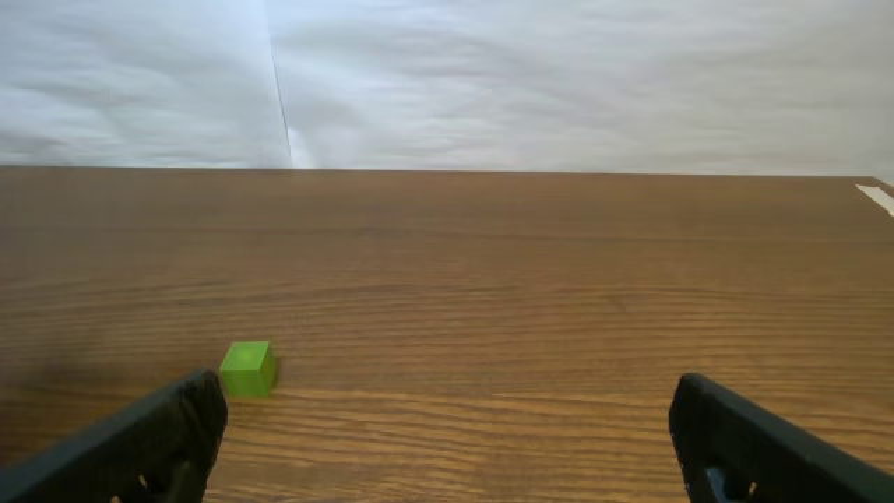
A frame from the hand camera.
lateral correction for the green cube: Left: 0.137 m.
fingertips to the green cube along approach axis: 0.128 m.
